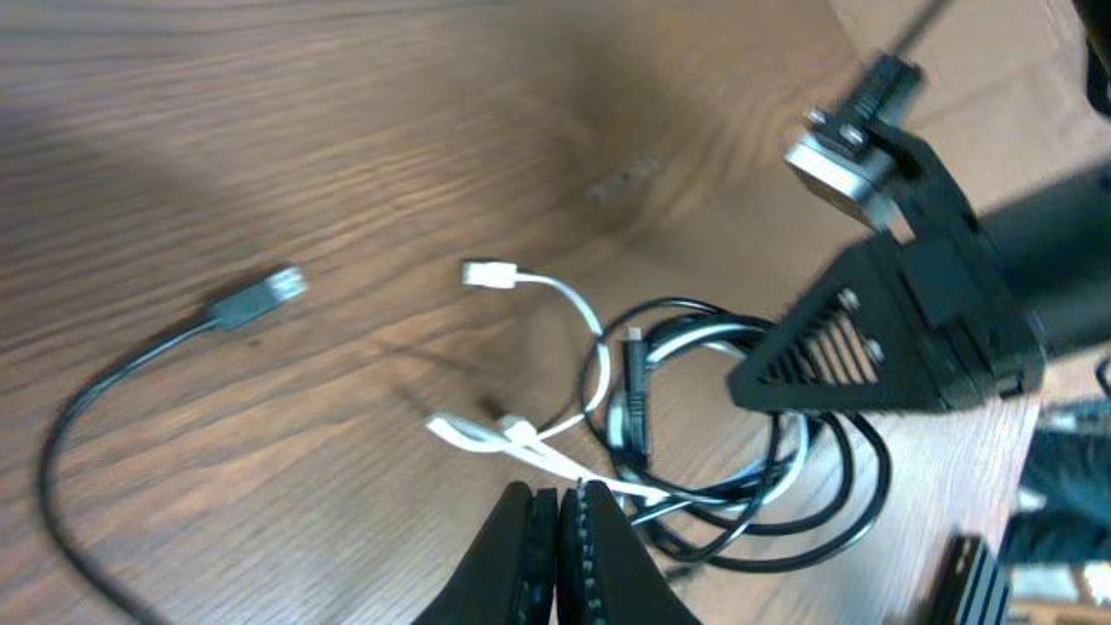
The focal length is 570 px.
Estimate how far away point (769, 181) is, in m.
0.51
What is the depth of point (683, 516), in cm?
34.9
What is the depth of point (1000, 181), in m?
0.68
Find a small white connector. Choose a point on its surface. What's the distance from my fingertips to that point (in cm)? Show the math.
Where the fingertips would meet: pixel (553, 513), depth ≈ 9.5 cm
Small white connector: pixel (492, 275), depth ≈ 31.9 cm
Forward = object depth − fingertip depth = 31.9 − 9.5 = 22.4 cm
Right of the fingertips ≈ -3.7 cm
Down from the fingertips ≈ -5.5 cm
Distance = √(forward² + right² + down²) = √(22.4² + (-3.7)² + (-5.5)²) = 23.4 cm
